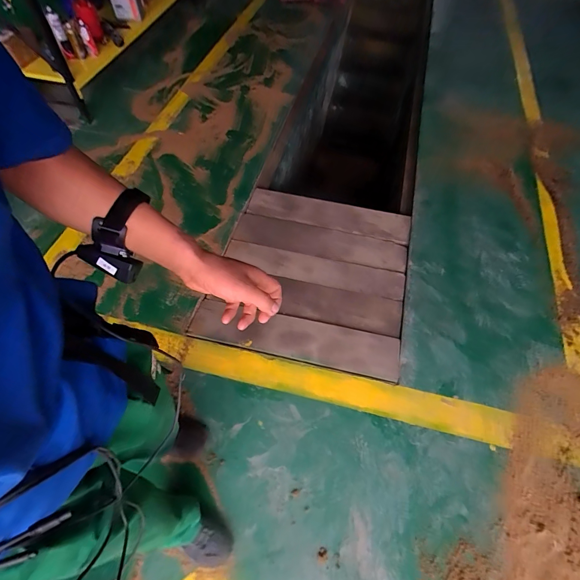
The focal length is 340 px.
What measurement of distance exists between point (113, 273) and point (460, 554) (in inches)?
49.71

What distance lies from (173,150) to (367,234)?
118.4cm

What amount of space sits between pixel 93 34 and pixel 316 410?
7.628 feet

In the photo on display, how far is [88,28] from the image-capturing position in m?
1.890

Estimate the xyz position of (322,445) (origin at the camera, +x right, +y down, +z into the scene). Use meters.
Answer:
(0.116, 0.548, 1.196)

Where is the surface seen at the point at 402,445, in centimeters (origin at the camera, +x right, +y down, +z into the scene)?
(39.3, 54.5, 118.9)

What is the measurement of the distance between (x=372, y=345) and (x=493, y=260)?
0.755m

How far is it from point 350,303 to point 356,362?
0.276 m

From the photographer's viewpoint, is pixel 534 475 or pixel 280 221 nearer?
pixel 534 475

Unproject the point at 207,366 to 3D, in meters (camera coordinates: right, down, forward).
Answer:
(-0.322, 0.299, 1.330)

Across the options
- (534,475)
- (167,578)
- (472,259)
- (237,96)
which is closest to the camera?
(167,578)

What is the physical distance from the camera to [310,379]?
131.8cm

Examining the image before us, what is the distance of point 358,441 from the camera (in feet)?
3.918

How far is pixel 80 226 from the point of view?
0.383 metres

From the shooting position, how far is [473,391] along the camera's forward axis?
129.6 centimetres

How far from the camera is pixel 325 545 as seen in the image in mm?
1044

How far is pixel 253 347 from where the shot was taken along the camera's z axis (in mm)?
1379

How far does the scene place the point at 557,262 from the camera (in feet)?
5.205

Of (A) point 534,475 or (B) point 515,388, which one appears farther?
(B) point 515,388

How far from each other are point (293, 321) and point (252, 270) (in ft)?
3.320

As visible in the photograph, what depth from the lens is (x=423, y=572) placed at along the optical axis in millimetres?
1007

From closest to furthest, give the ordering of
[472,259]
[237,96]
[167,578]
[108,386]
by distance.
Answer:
[108,386], [167,578], [472,259], [237,96]

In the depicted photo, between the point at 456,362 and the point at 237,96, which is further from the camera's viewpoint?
the point at 237,96
